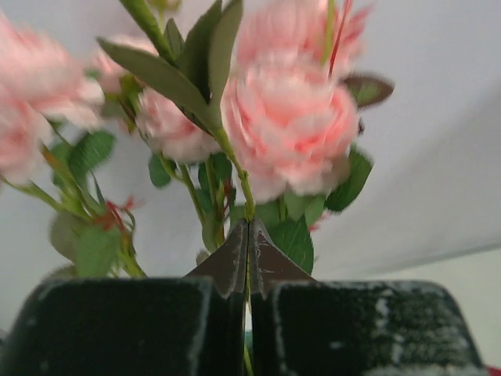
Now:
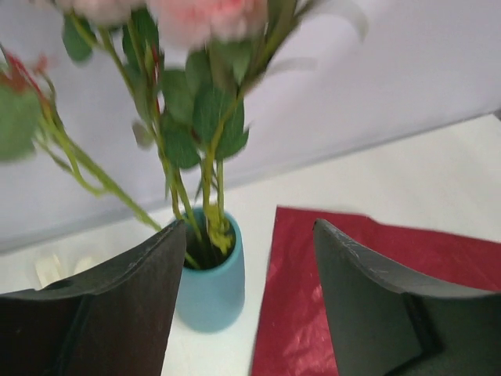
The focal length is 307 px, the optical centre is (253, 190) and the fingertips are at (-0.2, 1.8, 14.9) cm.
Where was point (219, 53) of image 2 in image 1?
[292, 202]
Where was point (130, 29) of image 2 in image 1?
[207, 166]
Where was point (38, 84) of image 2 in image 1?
[123, 220]
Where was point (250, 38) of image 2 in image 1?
[326, 192]
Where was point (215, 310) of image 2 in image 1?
out of view
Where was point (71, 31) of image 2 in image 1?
[156, 162]
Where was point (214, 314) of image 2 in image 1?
out of view
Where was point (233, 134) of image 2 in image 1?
[302, 264]
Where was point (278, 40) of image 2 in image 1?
[355, 194]
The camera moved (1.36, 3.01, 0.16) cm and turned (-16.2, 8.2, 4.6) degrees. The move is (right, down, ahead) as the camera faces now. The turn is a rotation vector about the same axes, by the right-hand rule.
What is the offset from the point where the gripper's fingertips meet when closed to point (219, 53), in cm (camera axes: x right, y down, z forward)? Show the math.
Same point in image 1: (292, 202)
Lens distortion: small
With the camera's turn undone = (292, 202) rotated by (16.2, -8.2, -4.6) degrees = (245, 112)
Shift in y = 112 − 53 = 59 px
Pixels from centre = 112 − 190 = -78 px
Depth = (focal length × move down − pixels from centre × move ahead) / shift = (307 × 3.01 − (-78) × 0.16) / 59 = (924.07 − (-12.48)) / 59 = 936.55 / 59 = 15.9 cm
Right of the camera = (x − centre x) × depth / focal length = (219 − 253) × 15.9 / 307 = -1.8 cm
Down from the camera = (y − centre y) × depth / focal length = (53 − 190) × 15.9 / 307 = -7.1 cm
Offset = (right, down, depth) − fingertips = (-1.8, -7.1, 15.9) − (-0.2, 1.8, 14.9) = (-1.6, -8.9, 1.0) cm
If I closed now, would that point be between the fingertips? no
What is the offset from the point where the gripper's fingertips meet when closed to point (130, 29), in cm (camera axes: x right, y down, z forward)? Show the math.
Same point in image 1: (207, 166)
Lens distortion: small
With the camera's turn undone = (207, 166) rotated by (16.2, -8.2, -4.6) degrees = (150, 78)
Shift in y = 78 − 29 = 49 px
Pixels from centre = 78 − 190 = -112 px
Depth = (focal length × move down − pixels from centre × move ahead) / shift = (307 × 3.01 − (-112) × 0.16) / 49 = (924.07 − (-17.92)) / 49 = 941.99 / 49 = 19.2 cm
Right of the camera ≈ -7.8 cm
Down from the camera ≈ -10.2 cm
Offset = (right, down, depth) − fingertips = (-7.8, -10.2, 19.2) − (-0.2, 1.8, 14.9) = (-7.6, -12.0, 4.3) cm
If I closed now, would that point be between the fingertips? no
